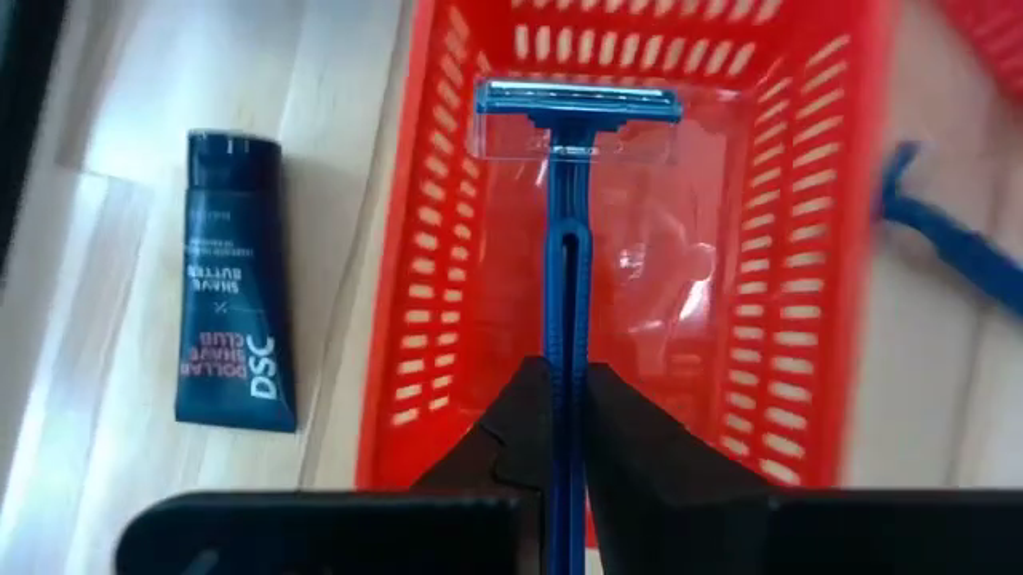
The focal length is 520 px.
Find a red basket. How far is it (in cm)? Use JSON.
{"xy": [752, 382], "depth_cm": 15.7}
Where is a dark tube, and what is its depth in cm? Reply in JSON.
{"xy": [235, 376], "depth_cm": 17.8}
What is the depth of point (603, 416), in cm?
8.1
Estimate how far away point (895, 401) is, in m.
0.174
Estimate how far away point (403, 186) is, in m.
0.131
